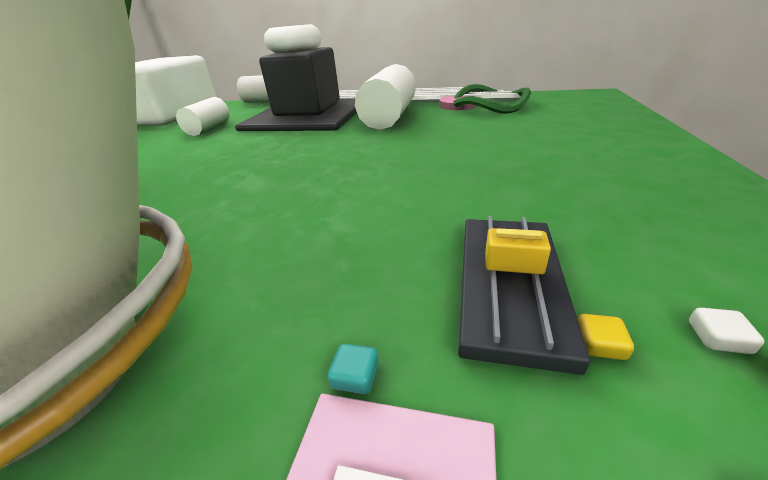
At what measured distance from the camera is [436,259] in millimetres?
369

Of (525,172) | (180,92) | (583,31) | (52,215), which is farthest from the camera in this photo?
(583,31)

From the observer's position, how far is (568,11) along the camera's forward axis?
4.665ft

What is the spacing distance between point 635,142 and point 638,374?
531 millimetres

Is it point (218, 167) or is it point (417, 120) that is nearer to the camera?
point (218, 167)

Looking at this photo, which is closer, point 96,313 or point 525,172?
point 96,313

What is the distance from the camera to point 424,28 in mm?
1569

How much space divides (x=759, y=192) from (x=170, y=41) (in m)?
2.42

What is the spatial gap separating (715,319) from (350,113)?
2.669ft

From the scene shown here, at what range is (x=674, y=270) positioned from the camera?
12.88 inches

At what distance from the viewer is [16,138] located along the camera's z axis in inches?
5.35

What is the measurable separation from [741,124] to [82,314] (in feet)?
7.45

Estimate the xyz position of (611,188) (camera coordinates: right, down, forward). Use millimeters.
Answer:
(318, -72, 473)

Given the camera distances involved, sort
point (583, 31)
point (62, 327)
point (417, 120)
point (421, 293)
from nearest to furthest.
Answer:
point (62, 327) < point (421, 293) < point (417, 120) < point (583, 31)

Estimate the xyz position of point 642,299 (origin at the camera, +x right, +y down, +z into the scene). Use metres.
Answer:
(0.229, 0.053, 0.300)

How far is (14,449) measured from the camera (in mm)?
163

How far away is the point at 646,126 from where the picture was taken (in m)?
0.68

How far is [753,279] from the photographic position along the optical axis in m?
0.31

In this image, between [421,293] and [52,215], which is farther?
[421,293]

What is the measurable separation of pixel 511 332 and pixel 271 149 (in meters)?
0.64

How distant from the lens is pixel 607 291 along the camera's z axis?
311 mm

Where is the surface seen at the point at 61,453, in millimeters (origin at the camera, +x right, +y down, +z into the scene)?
(-215, 142, 225)

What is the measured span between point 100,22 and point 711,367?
1.406 feet
